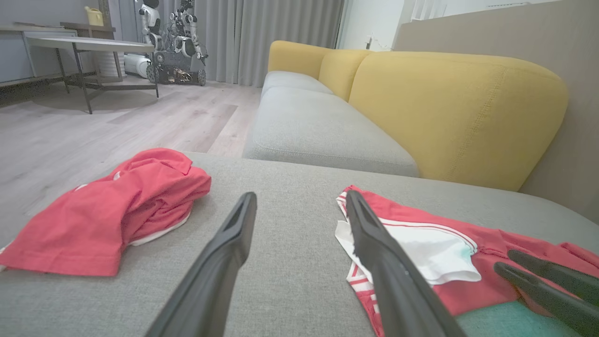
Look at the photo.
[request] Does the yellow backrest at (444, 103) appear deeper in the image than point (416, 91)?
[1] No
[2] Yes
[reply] 1
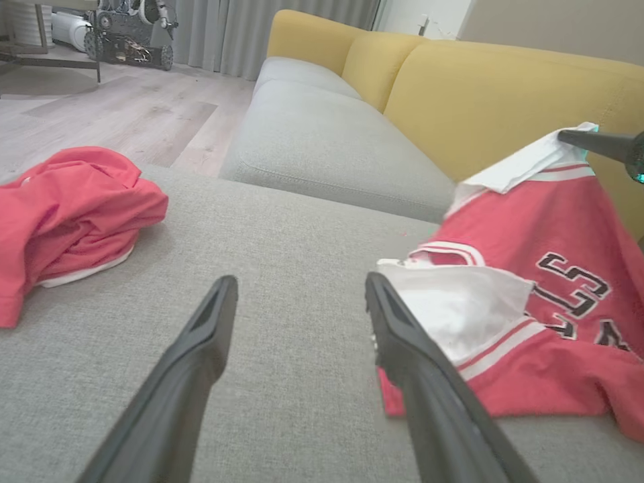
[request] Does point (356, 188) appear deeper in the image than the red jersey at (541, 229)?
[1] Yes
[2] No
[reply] 1
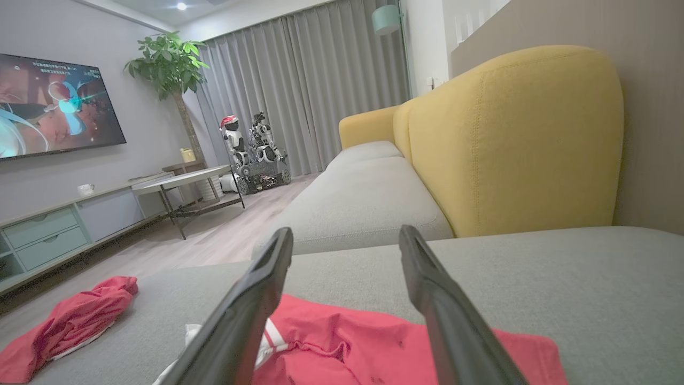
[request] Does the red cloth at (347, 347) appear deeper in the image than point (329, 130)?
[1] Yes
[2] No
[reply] 2
